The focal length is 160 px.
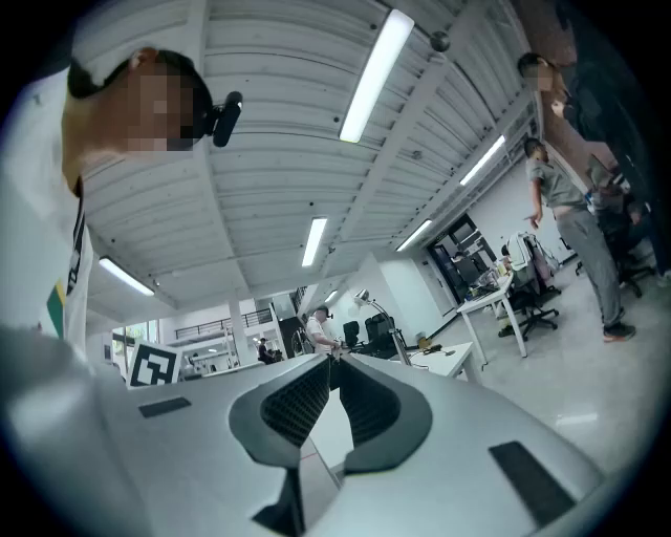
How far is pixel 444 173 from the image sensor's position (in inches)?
109.51

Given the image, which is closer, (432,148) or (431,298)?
(432,148)

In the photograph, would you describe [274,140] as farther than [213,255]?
No

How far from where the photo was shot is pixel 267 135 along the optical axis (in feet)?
4.061

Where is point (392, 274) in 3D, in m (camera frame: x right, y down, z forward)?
(1.535, 0.030, 3.935)

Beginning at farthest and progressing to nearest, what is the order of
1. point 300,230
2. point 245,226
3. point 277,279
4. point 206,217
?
point 277,279
point 300,230
point 245,226
point 206,217

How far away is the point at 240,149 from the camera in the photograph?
1222mm

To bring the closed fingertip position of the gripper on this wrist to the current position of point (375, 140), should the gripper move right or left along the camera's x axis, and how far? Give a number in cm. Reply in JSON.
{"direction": "right", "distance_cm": 59.1}

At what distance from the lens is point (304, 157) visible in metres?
1.641

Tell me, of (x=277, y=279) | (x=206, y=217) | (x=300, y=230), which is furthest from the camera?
(x=277, y=279)

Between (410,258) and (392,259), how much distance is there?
0.637 m

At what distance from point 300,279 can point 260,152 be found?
2.981m

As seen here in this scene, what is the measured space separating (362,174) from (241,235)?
2.080 m

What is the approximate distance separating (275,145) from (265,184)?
482mm

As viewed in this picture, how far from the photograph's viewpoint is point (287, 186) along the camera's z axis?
1.874 m

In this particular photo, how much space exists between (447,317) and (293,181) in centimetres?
457.8

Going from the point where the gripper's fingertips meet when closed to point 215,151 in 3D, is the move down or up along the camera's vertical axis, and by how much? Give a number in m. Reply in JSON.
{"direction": "up", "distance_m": 1.234}

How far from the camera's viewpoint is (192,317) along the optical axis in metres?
3.084

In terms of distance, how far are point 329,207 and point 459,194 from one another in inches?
137.34

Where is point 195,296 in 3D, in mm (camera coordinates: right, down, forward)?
(-2849, 480, 2670)

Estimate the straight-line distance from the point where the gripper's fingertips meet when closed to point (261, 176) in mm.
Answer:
2076

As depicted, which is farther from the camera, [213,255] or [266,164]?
[213,255]

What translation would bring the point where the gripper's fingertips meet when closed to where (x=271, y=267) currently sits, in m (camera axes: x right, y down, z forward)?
(-1.311, -0.163, 3.139)

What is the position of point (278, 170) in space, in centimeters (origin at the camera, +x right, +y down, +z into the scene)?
(-64.5, -121.5, 163.0)

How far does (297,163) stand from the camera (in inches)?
65.28

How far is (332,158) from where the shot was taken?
5.925 ft

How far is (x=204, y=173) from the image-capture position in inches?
47.81
